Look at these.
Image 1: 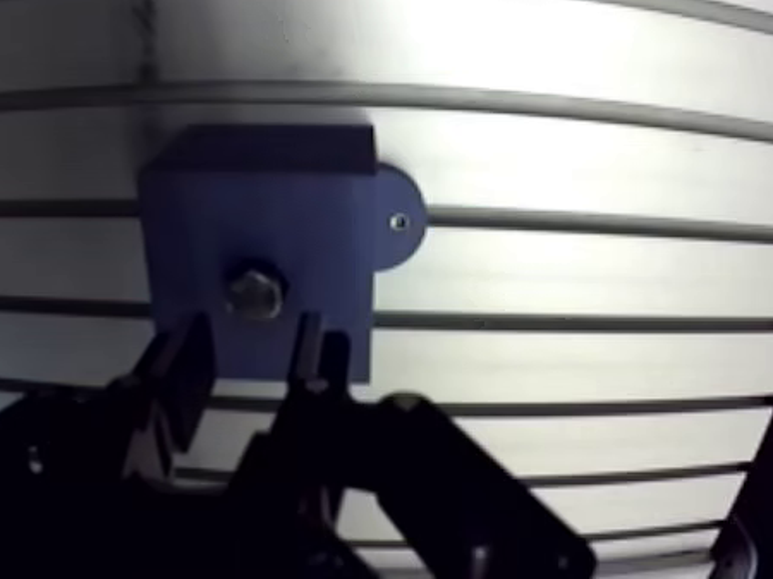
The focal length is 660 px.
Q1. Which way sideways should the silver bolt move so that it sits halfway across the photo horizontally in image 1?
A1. Right

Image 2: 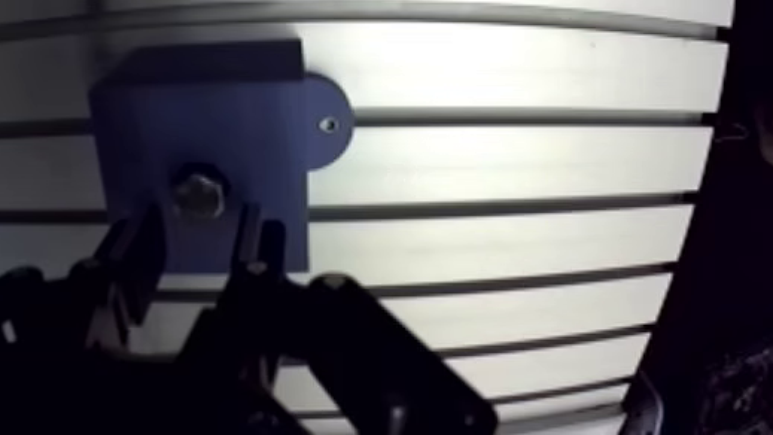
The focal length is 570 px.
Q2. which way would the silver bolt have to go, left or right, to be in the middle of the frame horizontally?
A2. Right

